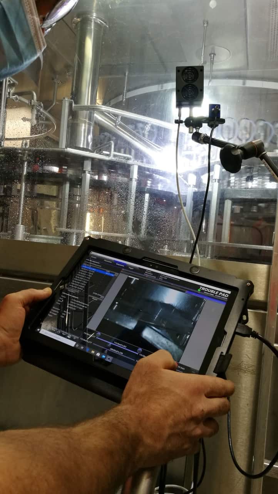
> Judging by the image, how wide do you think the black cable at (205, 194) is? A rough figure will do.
Something like 4 mm.
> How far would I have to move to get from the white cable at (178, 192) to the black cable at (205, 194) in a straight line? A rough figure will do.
About 57 mm, straight-line.
